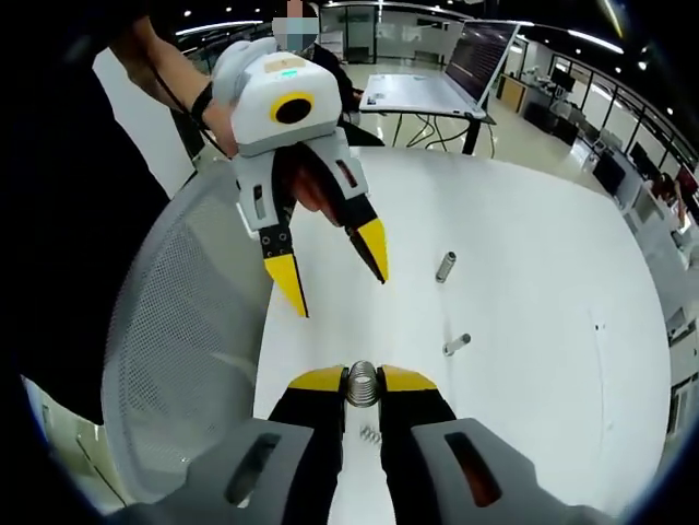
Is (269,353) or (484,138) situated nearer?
(269,353)

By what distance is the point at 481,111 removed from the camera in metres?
0.35

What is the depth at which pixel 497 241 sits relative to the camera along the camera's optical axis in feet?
1.17

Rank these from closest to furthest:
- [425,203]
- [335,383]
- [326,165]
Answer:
[335,383] < [326,165] < [425,203]

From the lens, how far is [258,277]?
0.34 metres

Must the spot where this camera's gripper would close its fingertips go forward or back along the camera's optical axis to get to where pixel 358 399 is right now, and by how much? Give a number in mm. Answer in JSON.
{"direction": "back", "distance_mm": 26}

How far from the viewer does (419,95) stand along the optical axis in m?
0.41

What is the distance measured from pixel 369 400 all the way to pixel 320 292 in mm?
223

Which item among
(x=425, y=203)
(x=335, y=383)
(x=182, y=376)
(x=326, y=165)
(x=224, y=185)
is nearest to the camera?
(x=335, y=383)

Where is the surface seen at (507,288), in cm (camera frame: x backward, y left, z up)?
(-30.7, -23.1, -3.2)

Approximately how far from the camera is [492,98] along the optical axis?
10.969 ft

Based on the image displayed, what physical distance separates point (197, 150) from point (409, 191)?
2.68 m

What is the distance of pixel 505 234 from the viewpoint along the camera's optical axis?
1.198 ft

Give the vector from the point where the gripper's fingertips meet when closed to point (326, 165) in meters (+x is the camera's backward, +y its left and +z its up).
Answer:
(-0.036, 0.029, 0.139)

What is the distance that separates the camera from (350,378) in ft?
0.36

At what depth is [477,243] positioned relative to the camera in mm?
354

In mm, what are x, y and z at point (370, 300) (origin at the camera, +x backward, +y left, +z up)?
(-305, -16, -43)

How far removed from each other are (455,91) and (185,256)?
0.66 meters

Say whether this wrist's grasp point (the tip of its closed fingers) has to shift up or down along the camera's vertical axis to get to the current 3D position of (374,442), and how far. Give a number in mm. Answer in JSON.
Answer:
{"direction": "down", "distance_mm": 135}

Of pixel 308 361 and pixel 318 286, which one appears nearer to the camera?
pixel 308 361

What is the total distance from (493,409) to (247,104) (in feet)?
1.24

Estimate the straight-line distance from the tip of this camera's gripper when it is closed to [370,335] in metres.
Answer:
0.16

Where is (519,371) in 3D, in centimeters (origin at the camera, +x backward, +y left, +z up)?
(-23.8, -22.0, -14.2)

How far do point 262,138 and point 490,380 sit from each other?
13.62 inches

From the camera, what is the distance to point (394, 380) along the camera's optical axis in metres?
0.09

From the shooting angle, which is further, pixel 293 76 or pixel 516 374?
pixel 516 374

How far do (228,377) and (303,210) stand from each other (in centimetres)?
31.1
